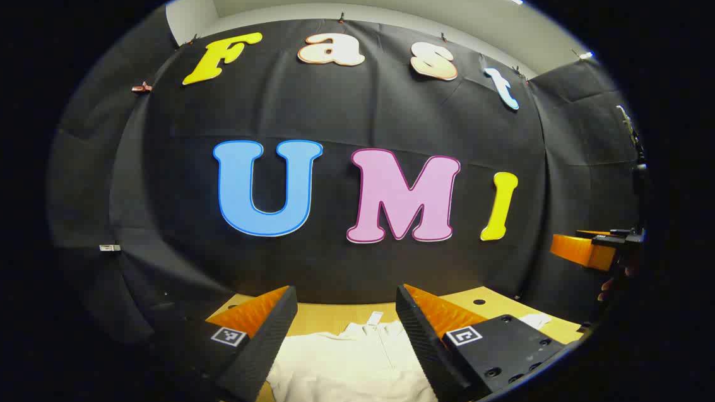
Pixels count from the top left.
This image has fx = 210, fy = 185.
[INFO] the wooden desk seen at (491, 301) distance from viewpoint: 58.4 centimeters
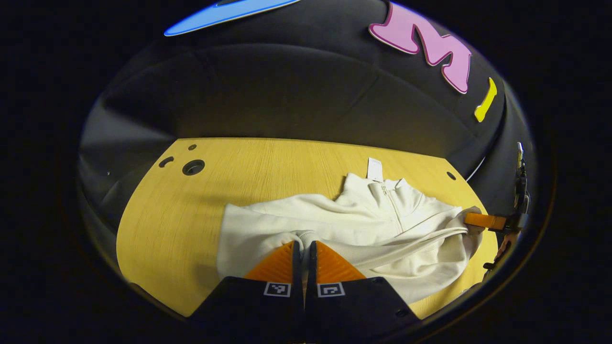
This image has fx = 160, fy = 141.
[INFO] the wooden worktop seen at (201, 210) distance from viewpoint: 19.8 centimeters
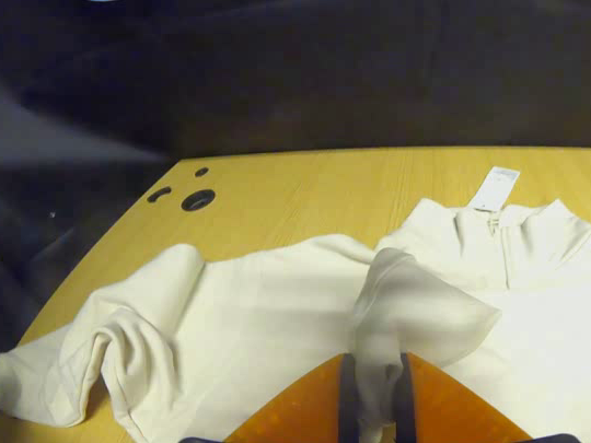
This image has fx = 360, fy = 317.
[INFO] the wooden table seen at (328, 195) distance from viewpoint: 45.9 centimeters
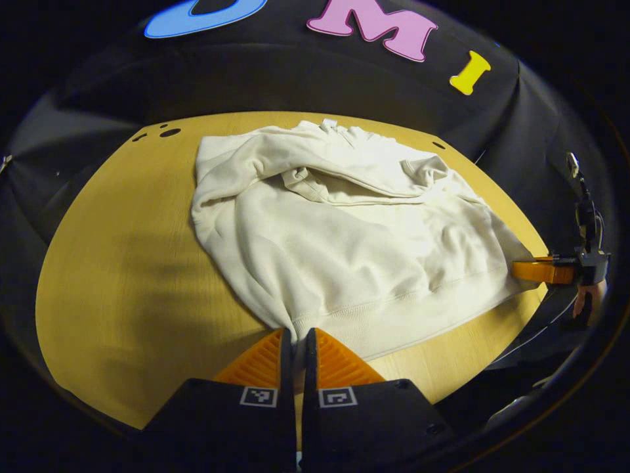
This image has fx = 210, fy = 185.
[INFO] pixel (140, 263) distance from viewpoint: 16.1 centimeters
